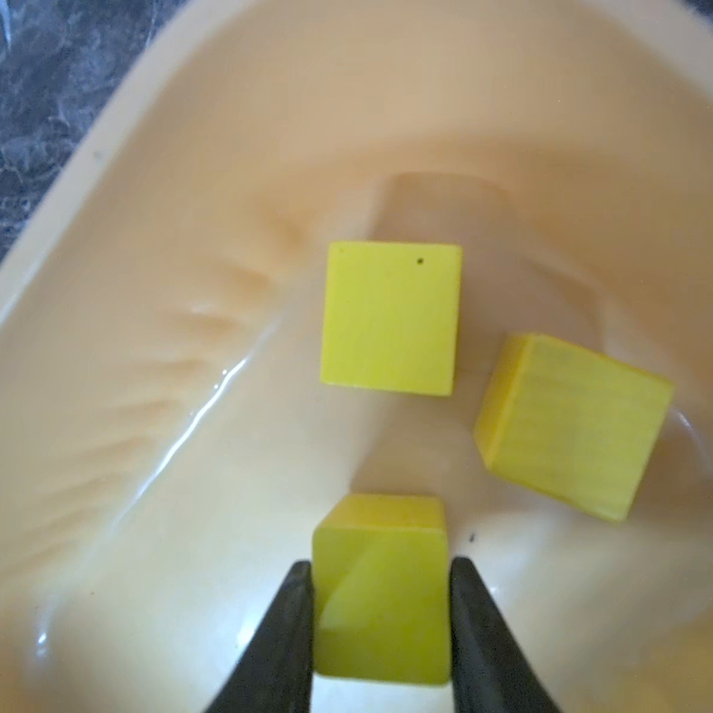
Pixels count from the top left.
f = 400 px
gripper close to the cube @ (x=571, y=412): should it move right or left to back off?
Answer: Left
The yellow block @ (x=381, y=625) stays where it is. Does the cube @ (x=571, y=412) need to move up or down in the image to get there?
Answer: Down
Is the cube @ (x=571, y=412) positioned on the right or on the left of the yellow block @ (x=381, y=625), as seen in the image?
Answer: Right
